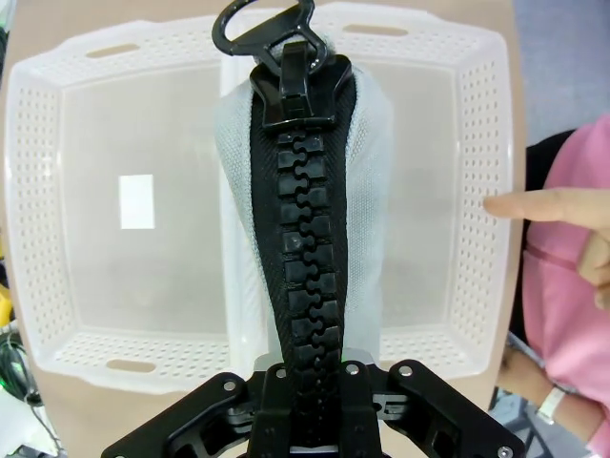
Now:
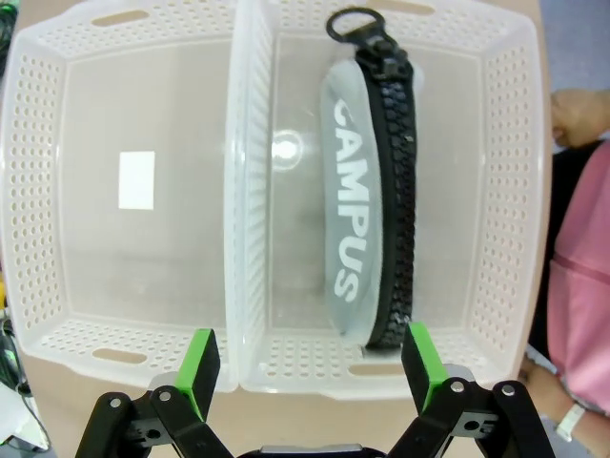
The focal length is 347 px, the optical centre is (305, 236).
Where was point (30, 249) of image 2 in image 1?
[39, 271]
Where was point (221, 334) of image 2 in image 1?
[223, 340]
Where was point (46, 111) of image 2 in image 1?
[45, 138]
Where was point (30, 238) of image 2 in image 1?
[39, 260]
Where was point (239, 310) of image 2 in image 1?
[239, 319]
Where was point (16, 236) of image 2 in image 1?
[26, 260]
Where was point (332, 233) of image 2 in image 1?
hidden
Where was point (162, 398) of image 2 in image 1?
on the gripper
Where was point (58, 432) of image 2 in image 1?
[72, 440]
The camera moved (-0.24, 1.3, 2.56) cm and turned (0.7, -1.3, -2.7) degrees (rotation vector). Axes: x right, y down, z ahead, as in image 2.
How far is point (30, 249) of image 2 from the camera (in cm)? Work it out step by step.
Match in image 1: (39, 271)
Lens distortion: too large to triangulate
Depth ~ 24.4 cm
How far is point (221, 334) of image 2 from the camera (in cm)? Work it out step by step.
Match in image 1: (223, 340)
Lens distortion: small
Corrected for the turn = (223, 340) rotated by (-0.7, 1.3, 2.7) degrees = (226, 340)
Shift in y = 340 - 334 = 6 px, too small to triangulate
Depth ~ 29.6 cm
